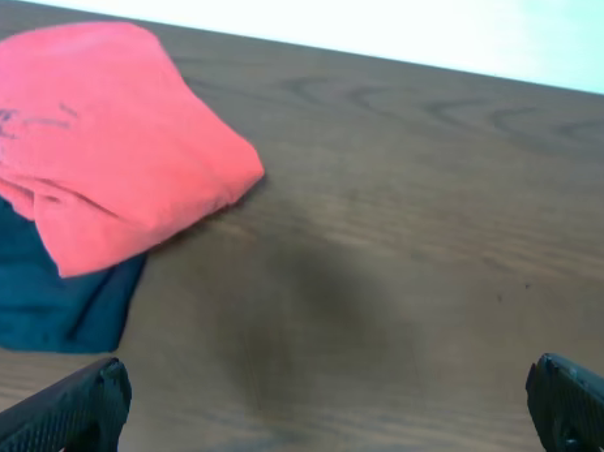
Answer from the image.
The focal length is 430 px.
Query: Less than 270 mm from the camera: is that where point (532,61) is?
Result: No.
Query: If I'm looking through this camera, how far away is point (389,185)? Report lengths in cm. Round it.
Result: 50
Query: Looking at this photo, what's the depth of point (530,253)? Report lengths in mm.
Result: 459
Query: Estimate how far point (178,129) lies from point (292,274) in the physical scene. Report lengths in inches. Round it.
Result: 7
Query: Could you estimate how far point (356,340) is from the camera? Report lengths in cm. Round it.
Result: 39
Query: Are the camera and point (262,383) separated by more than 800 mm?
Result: No.
